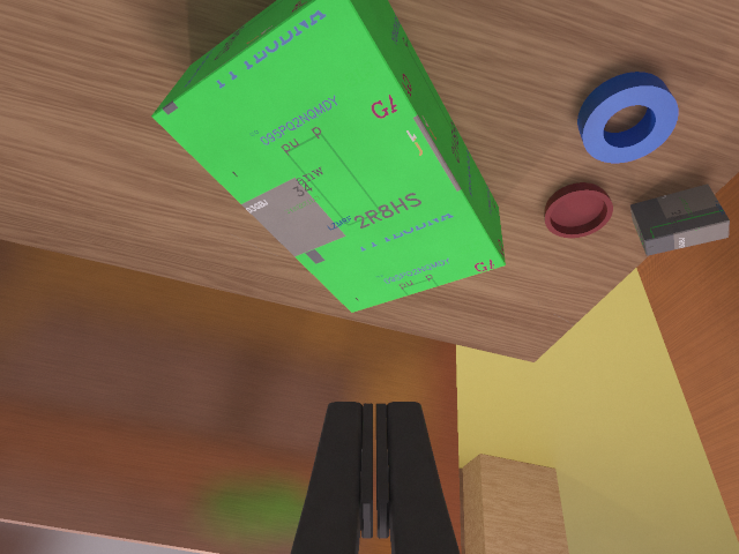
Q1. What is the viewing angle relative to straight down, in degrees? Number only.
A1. 49

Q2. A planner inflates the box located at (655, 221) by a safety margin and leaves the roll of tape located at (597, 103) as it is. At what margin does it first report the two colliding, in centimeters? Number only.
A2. 6.0

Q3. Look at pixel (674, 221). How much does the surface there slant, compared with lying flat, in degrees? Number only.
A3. 90

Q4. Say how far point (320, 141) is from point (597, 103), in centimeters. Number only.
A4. 18.5

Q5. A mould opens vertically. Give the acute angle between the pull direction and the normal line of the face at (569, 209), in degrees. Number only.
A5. 0

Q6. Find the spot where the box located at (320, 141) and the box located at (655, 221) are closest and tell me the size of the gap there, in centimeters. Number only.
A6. 10.6

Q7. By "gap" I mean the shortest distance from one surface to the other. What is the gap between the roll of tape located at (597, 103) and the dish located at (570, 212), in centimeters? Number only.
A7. 3.1

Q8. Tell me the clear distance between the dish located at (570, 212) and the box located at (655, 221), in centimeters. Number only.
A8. 1.6

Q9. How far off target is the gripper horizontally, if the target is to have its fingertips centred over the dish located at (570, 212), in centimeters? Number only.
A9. 21.3

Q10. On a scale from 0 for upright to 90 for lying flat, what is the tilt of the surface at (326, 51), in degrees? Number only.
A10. 90

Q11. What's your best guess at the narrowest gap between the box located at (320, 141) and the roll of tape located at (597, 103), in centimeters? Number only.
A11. 7.6

